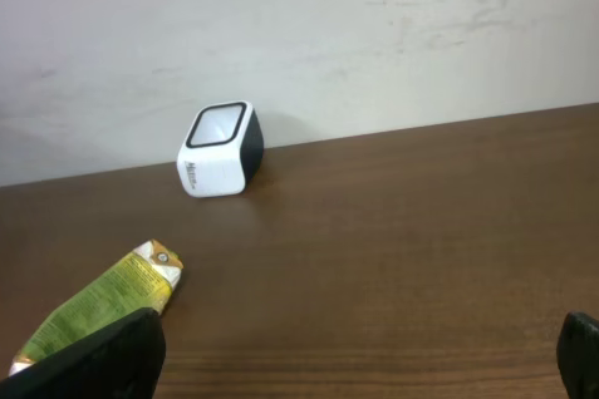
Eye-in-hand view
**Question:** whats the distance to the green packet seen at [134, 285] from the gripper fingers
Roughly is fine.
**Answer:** around 32 cm

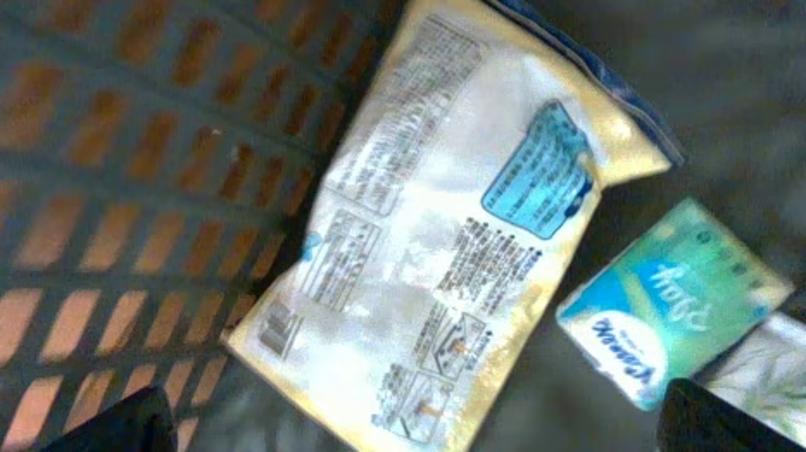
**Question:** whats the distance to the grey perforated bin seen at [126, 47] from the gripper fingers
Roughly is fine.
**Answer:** around 15 cm

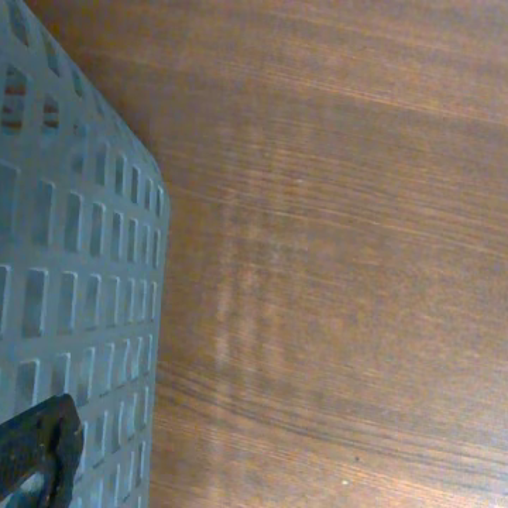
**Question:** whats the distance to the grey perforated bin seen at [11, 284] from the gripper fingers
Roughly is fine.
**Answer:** around 13 cm

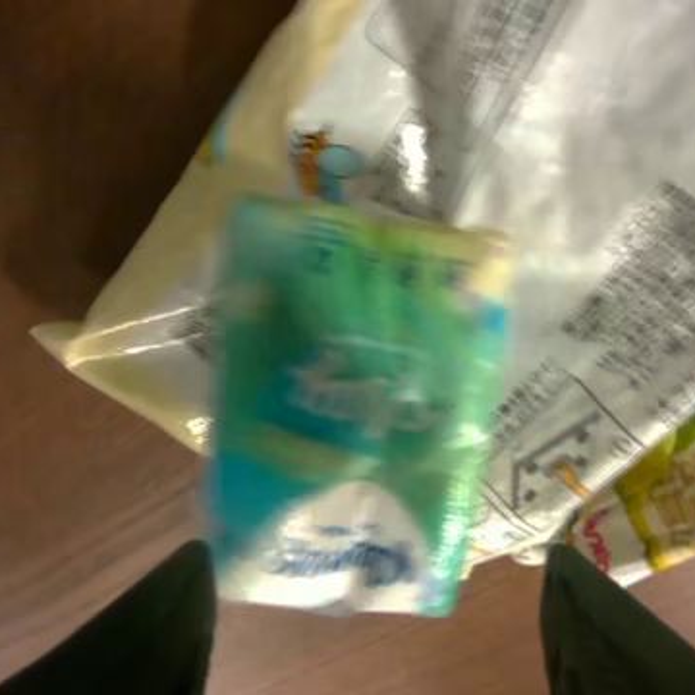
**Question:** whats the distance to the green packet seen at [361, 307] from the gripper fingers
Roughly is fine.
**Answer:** around 4 cm

